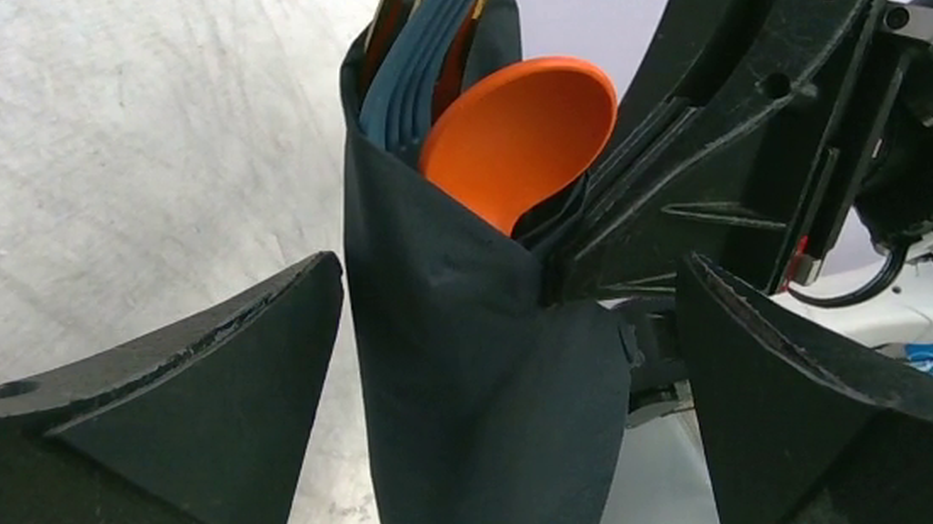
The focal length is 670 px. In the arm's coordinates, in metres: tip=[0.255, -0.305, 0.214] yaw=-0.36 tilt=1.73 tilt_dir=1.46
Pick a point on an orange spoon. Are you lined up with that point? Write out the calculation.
Orange spoon: at (533, 122)
Where the gripper would land if lowered vertically: (510, 265)
Offset right in the image ≈ -0.030 m, after correcting for the viewing angle (in raw pixels, the point is right of the landing spot)
Offset up in the image ≈ -0.004 m
Image right, in the arm's axes = (cos(yaw), sin(yaw)) = (cos(-0.36), sin(-0.36)) = (0.936, -0.352)
Image up, in the arm's axes = (-sin(yaw), cos(yaw)) = (0.352, 0.936)
Move = offset right * image right + offset up * image up = -0.030 * (0.936, -0.352) + (-0.004) * (0.352, 0.936) = (-0.029, 0.007) m
New position = tip + move = (0.255, -0.305) + (-0.029, 0.007) = (0.226, -0.298) m
Length of the move = sqrt((-0.029)^2 + 0.007^2) = 0.030 m
Lined up (within 0.02 m)? 0.030 >= 0.02, so no
